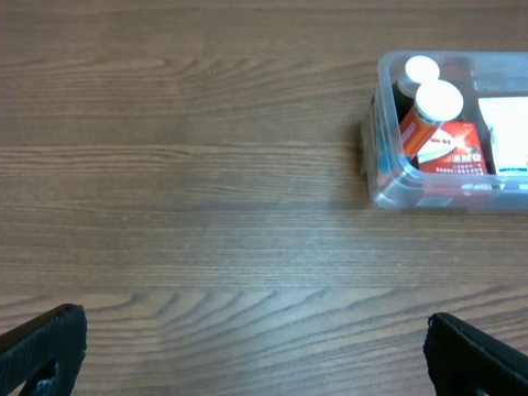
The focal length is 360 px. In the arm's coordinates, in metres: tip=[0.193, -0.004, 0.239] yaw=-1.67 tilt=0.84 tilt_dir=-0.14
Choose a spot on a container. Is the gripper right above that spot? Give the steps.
Container: at (488, 75)
Going straight down, the gripper lands at: (240, 337)
Gap right in the picture: about 0.240 m
Gap up in the picture: about 0.245 m
Picture right, in the arm's axes = (cos(yaw), sin(yaw)) = (cos(-1.67), sin(-1.67)) = (-0.099, -0.995)
Picture up, in the arm's axes = (-sin(yaw), cos(yaw)) = (0.995, -0.099)
Move = gap right * picture right + gap up * picture up = 0.240 * (-0.099, -0.995) + 0.245 * (0.995, -0.099) = (0.220, -0.263) m
Goal = tip + move = (0.193, -0.004) + (0.220, -0.263) = (0.413, -0.267) m
Distance to move = sqrt(0.220^2 + (-0.263)^2) = 0.343 m
Lined up (within 0.02 m)? 0.343 >= 0.02, so no
